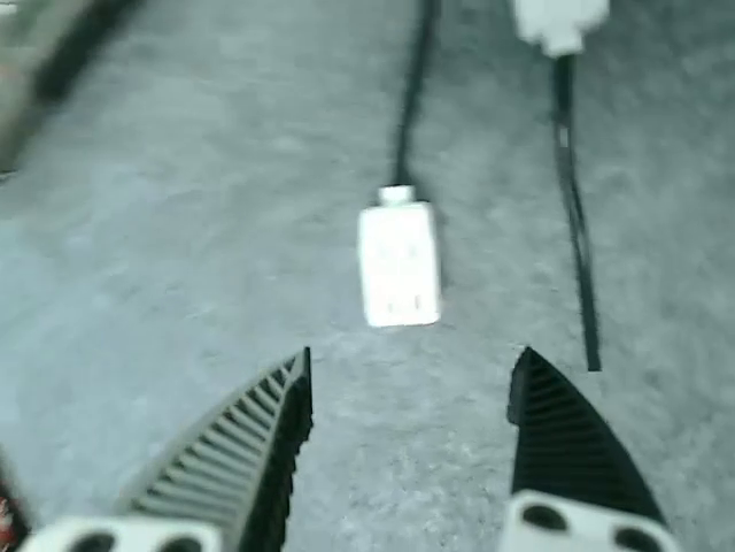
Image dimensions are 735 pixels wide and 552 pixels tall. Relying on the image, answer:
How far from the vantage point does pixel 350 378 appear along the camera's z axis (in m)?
0.252

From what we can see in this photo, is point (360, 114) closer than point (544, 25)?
No

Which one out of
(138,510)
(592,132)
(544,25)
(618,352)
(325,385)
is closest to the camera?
(138,510)

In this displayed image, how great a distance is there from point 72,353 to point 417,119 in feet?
0.727

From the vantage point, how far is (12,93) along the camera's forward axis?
211 millimetres

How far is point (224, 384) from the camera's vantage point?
269mm

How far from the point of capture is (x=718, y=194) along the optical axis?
0.194 metres

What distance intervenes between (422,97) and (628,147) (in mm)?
81

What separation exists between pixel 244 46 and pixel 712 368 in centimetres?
23.6

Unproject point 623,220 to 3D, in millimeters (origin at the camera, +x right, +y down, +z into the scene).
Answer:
(101, -22, 204)

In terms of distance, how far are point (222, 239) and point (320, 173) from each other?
59mm

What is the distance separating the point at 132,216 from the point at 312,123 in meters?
0.101

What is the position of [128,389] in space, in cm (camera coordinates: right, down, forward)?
(-12.9, 6.1, 28.3)

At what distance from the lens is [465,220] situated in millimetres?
217

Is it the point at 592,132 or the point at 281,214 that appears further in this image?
the point at 281,214

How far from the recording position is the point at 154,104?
231 mm

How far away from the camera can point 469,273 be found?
224 mm

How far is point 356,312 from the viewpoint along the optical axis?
0.240 m

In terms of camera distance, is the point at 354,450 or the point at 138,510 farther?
the point at 354,450

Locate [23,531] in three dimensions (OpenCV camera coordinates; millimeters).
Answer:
(-225, 167, 338)

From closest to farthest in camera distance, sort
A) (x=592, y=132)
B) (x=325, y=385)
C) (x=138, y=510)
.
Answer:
(x=138, y=510), (x=592, y=132), (x=325, y=385)

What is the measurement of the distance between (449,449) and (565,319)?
8.5 centimetres

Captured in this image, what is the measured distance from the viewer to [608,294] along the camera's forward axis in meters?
0.214
